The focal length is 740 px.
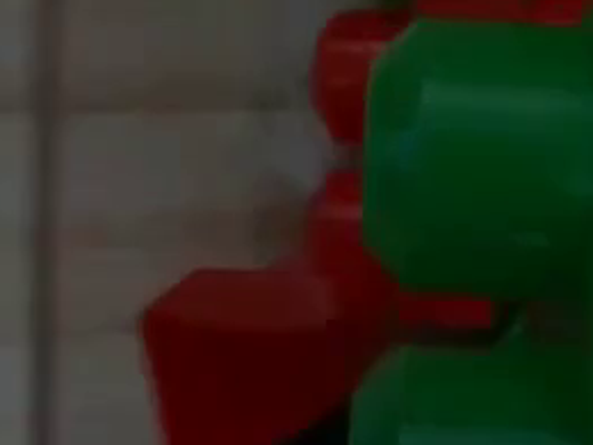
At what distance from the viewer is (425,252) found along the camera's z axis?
0.078m

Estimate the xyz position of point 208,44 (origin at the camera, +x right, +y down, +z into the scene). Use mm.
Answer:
(-19, -40, 182)

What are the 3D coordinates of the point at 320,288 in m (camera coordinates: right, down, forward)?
(0.004, 0.011, 0.125)

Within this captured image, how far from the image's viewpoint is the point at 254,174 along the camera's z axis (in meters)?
0.182

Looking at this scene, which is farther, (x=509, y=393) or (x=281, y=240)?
(x=281, y=240)

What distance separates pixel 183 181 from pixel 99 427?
0.207ft

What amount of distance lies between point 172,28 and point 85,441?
0.328 feet

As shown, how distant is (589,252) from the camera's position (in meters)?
0.071

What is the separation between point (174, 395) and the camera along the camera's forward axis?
127mm

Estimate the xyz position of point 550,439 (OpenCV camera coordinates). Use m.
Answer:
(0.025, 0.021, 0.068)

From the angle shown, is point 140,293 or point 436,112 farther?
point 140,293

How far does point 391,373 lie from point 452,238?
0.016 m

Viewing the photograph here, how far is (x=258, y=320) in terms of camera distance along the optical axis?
4.82 inches

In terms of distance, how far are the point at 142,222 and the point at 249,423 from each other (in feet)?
0.244

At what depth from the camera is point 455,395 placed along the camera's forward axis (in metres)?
0.074

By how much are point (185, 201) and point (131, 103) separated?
2.5 centimetres

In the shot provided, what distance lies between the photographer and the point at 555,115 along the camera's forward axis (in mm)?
72

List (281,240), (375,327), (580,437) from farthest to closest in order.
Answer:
(281,240), (375,327), (580,437)

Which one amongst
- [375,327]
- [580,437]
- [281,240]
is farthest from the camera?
[281,240]

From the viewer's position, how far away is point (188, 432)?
0.418ft

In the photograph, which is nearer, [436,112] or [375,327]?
[436,112]

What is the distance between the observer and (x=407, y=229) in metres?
0.078
